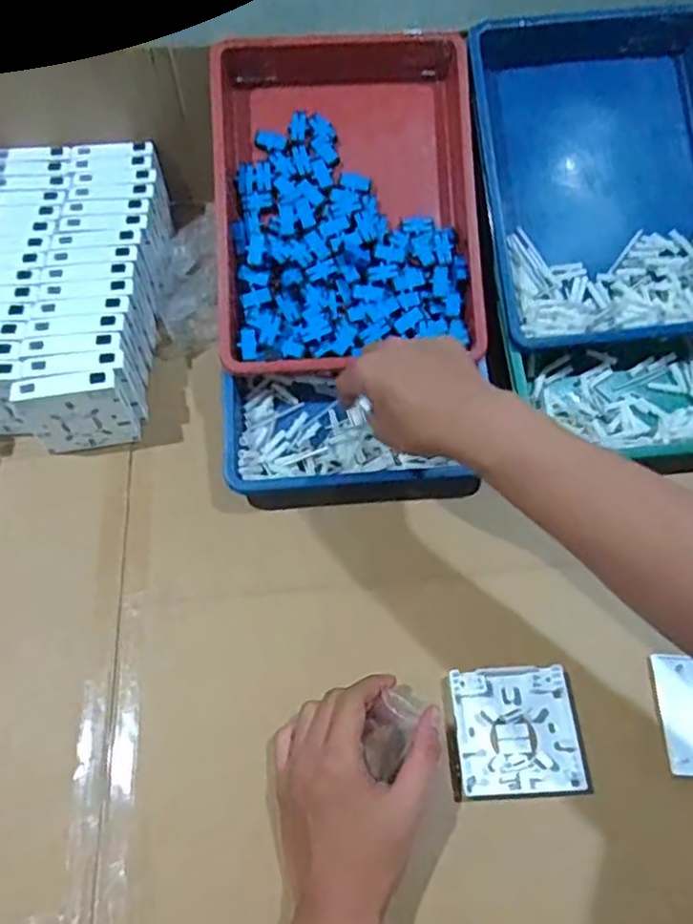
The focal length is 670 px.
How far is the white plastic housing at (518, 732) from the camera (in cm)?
49.8
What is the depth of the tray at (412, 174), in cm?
62.6
